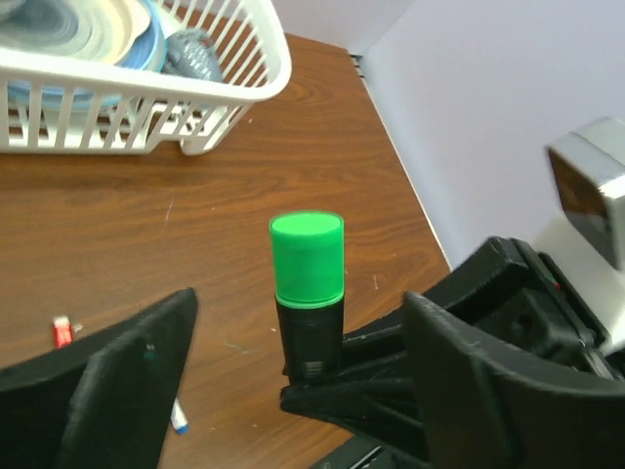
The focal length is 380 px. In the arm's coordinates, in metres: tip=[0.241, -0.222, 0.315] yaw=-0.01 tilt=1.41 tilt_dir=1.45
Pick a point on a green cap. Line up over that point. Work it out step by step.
Green cap: pixel (307, 238)
Spot straight below the gripper: (297, 300)
Error right in the picture ≈ -0.014 m, after correcting for the viewing angle (in raw pixels, the point is right of the landing spot)
Error up in the picture ≈ 0.010 m
Picture right, in the arm's axes = (cos(yaw), sin(yaw)) = (cos(-0.01), sin(-0.01)) = (1.000, -0.010)
Picture up, in the arm's axes = (-sin(yaw), cos(yaw)) = (0.010, 1.000)
Move = error right * picture right + error up * picture up = -0.014 * (1.000, -0.010) + 0.010 * (0.010, 1.000) = (-0.014, 0.010) m
New position = tip + move = (0.241, -0.222) + (-0.014, 0.010) = (0.227, -0.212) m
Length of the move = sqrt((-0.014)^2 + 0.010^2) = 0.017 m
Lined up before the move (within 0.02 m)? 0.017 < 0.02, so yes
